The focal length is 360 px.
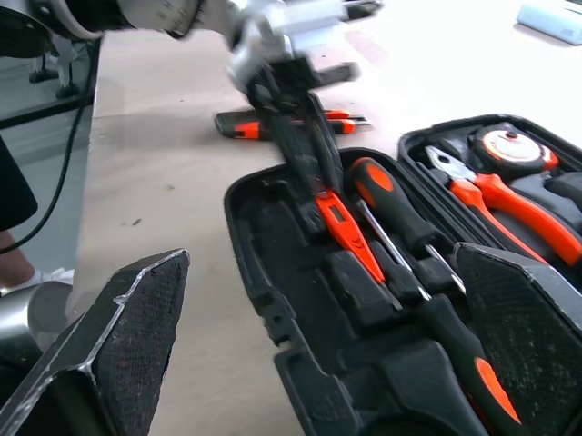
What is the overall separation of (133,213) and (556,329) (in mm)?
275

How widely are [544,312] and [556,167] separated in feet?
0.844

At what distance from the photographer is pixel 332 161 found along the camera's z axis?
261 millimetres

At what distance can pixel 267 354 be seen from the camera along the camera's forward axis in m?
0.200

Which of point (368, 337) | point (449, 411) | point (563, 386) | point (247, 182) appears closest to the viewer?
point (563, 386)

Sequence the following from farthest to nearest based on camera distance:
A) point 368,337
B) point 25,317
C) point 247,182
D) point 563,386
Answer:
point 25,317
point 247,182
point 368,337
point 563,386

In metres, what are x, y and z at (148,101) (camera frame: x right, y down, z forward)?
(-0.151, -0.129, 0.395)

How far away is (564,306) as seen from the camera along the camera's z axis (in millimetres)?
62

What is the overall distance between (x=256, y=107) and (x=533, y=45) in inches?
14.93

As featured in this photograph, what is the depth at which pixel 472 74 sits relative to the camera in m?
0.393

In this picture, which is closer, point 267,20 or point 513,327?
point 513,327

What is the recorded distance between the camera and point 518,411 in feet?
0.239

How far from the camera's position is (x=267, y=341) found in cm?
20.5

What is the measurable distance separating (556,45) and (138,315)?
0.555 m

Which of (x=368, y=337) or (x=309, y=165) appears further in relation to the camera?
(x=309, y=165)

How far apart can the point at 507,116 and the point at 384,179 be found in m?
0.140

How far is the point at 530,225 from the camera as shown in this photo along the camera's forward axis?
0.225 m

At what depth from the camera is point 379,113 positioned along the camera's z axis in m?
0.350

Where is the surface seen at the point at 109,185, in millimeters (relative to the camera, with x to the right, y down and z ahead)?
(-150, -27, 304)

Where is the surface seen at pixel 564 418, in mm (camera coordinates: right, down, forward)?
(49, 36, 63)

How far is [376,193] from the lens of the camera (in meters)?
0.252

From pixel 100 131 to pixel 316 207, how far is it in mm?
247

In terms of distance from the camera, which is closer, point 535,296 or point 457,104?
point 535,296
